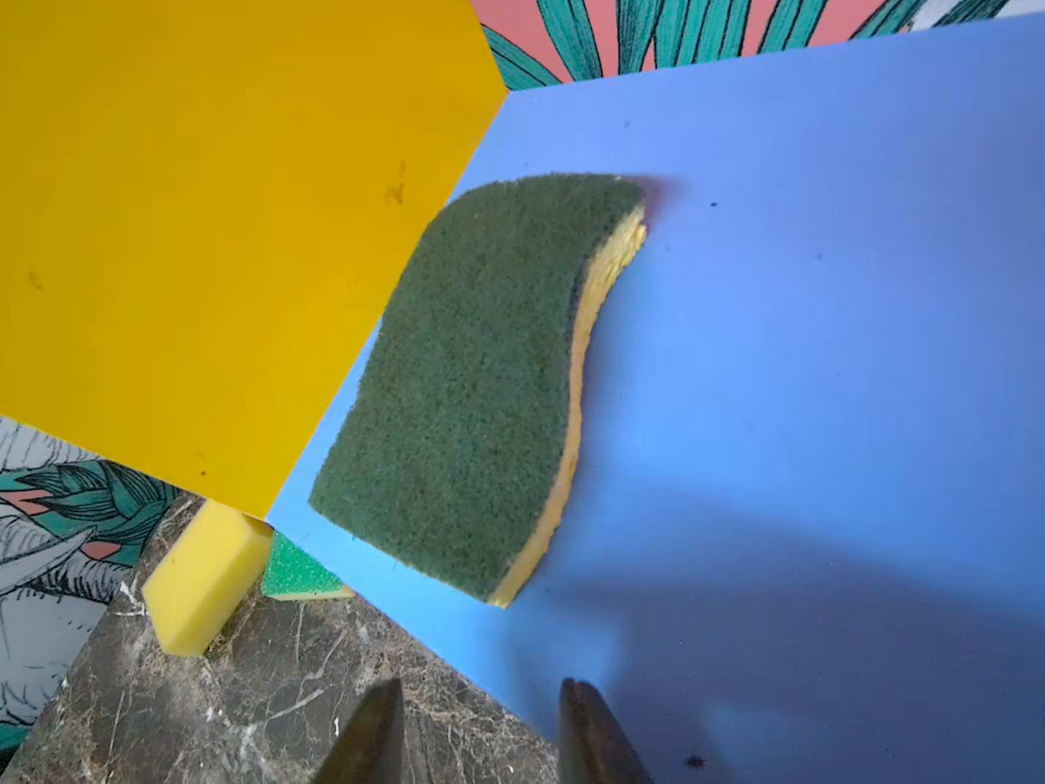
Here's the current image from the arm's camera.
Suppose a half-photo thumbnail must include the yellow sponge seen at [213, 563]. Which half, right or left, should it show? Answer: left
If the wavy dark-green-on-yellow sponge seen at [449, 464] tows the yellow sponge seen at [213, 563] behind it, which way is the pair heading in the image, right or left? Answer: right
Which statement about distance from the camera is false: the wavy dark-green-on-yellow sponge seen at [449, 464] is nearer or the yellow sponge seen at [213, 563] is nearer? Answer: the yellow sponge is nearer
